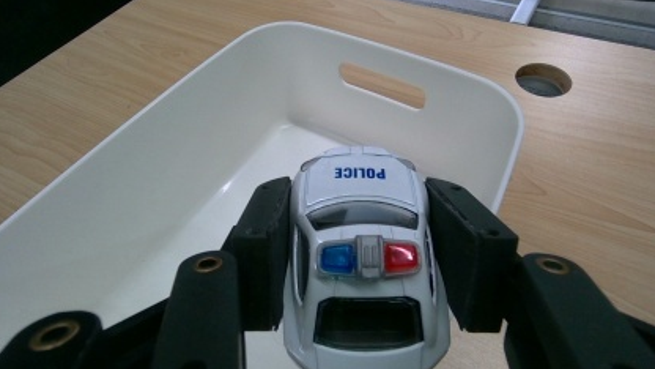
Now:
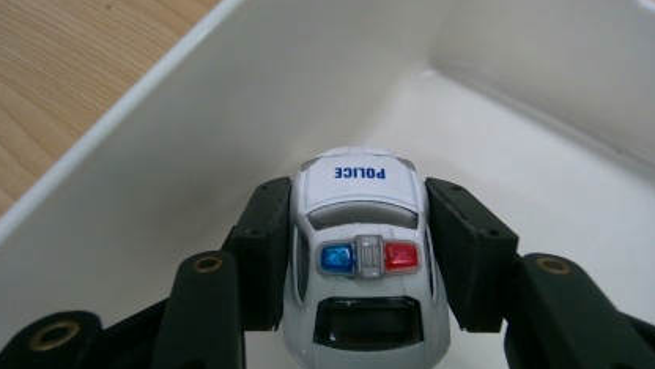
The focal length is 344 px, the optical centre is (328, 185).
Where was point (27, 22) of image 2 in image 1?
[83, 117]
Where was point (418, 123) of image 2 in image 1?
[281, 148]
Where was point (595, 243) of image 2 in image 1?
hidden
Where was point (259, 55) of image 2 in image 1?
[182, 106]
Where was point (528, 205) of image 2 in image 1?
hidden
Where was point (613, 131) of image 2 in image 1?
[370, 142]
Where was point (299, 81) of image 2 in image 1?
[203, 119]
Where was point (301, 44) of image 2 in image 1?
[201, 104]
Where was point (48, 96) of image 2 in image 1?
[90, 150]
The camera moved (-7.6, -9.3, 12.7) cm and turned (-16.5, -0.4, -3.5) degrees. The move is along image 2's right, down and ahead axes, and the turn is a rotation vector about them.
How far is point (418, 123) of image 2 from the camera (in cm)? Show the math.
In image 1: (281, 148)
Lens distortion: small
With the camera's turn undone = (281, 148) rotated by (16.5, 0.4, 3.5) degrees = (286, 39)
Shift in x = 286 − 418 = -132 px
Pixels from centre = 286 − 328 = -42 px
Depth = (focal length × move right − pixels from centre × move ahead) / shift = (344 × (-7.6) − (-42) × 12.7) / (-132) = (-2614.4 − (-533.4)) / (-132) = -2081 / (-132) = 15.8 cm
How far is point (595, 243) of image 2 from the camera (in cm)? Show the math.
In image 1: hidden, so can't triangulate
Depth ≈ 13.6 cm
